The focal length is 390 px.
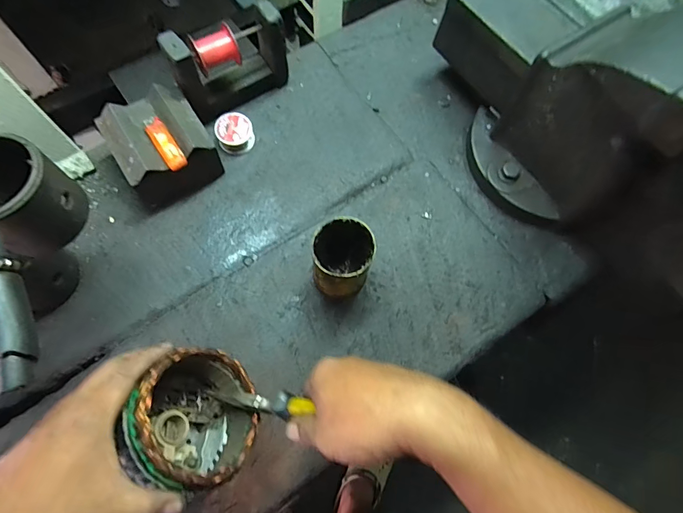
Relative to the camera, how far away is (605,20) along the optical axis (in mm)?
473

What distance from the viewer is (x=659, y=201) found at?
460 millimetres

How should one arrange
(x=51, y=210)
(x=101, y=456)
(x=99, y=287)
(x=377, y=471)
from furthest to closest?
1. (x=377, y=471)
2. (x=99, y=287)
3. (x=51, y=210)
4. (x=101, y=456)

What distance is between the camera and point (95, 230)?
0.560m

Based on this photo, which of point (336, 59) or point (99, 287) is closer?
point (99, 287)

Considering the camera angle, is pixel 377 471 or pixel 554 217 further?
pixel 377 471

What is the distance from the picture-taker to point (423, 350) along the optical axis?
528 mm

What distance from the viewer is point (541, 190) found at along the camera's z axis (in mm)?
566

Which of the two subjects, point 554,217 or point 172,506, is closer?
point 172,506

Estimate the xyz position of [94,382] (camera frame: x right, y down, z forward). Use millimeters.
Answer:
(-219, 112, 347)

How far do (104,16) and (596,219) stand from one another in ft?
7.607

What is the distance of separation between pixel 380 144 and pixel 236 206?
249 millimetres

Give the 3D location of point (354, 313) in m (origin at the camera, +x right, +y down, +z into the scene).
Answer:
(0.018, 0.079, 0.545)

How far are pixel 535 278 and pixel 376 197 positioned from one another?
0.260m

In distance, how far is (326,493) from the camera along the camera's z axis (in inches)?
46.49

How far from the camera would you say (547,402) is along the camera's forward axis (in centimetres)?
138.1

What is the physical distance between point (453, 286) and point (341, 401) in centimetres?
32.2

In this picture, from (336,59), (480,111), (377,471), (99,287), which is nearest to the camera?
(99,287)

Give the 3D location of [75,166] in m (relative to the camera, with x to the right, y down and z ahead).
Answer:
(-0.390, -0.131, 0.572)

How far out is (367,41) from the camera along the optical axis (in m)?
0.707

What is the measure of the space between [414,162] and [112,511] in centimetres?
55.5

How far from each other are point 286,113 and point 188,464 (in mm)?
512

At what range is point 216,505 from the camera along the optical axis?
18.33 inches
